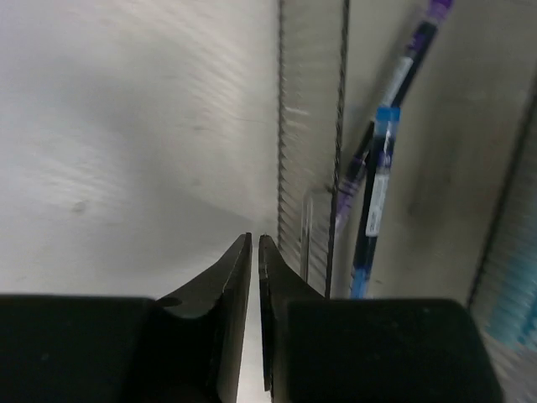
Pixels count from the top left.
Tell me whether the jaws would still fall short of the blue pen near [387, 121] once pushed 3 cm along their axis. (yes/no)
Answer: Yes.
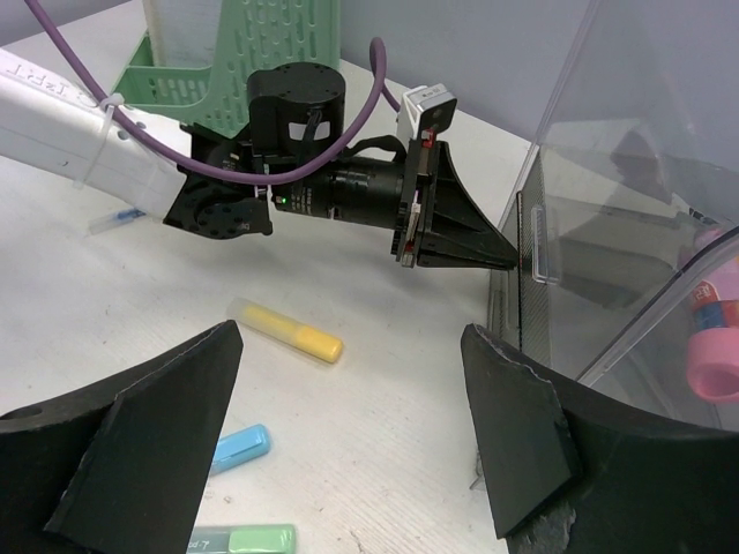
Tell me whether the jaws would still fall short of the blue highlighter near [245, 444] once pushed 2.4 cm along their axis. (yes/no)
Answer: Yes.
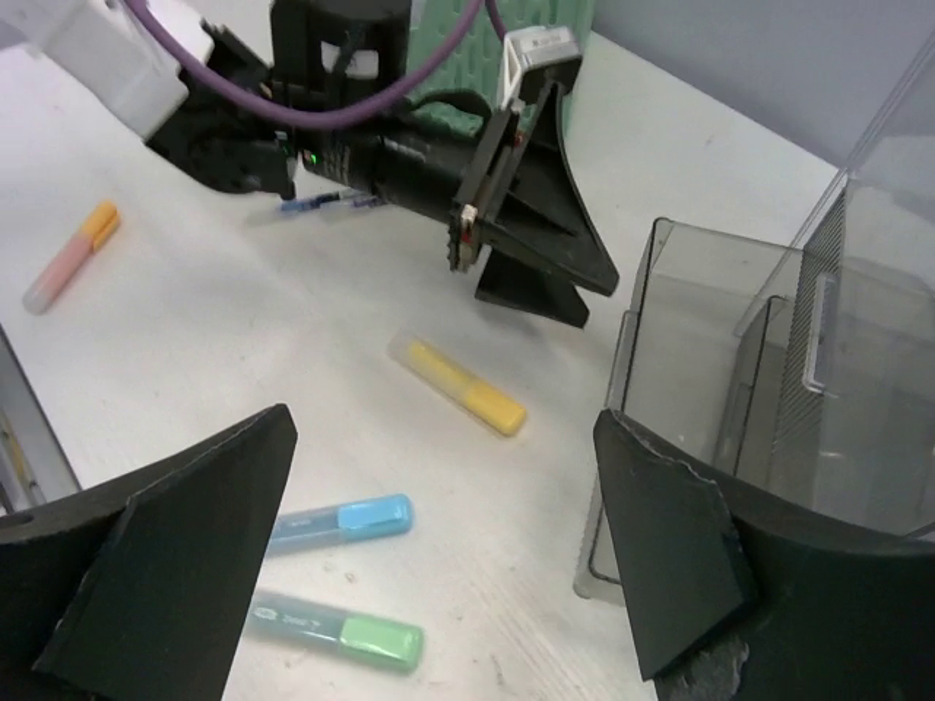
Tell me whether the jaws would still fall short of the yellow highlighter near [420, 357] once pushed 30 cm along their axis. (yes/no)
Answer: No.
